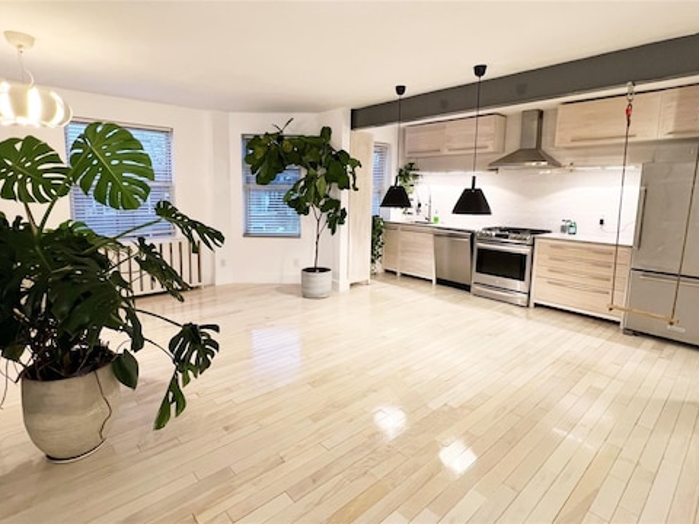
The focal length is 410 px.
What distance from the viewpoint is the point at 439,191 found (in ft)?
21.4

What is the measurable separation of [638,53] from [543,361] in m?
2.37

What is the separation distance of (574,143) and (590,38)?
2042mm

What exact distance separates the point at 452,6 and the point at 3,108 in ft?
10.1

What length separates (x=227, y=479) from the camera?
1954mm

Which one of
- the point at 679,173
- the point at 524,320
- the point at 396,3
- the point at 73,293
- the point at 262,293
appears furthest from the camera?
the point at 262,293

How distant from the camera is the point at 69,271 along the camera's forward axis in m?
1.63

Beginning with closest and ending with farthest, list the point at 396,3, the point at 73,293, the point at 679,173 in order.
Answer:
the point at 73,293
the point at 396,3
the point at 679,173

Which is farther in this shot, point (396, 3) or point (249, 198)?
point (249, 198)

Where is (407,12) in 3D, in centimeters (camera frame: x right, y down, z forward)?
(33, -144, 235)

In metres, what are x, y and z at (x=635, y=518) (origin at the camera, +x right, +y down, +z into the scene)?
(1.24, 1.11, 1.78)

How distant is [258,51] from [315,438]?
2.72 meters

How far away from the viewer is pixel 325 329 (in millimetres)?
4036

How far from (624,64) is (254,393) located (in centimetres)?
347

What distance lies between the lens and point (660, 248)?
3.82 metres

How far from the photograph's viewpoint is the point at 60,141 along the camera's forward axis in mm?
4367

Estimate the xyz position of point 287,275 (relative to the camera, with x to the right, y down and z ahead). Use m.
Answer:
(-0.90, 0.20, 5.89)

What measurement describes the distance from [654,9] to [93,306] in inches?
125

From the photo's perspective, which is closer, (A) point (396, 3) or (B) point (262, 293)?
(A) point (396, 3)

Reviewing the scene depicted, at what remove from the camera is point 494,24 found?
2490mm

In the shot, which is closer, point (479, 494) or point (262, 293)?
point (479, 494)

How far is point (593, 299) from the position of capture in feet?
14.4

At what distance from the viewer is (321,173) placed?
201 inches
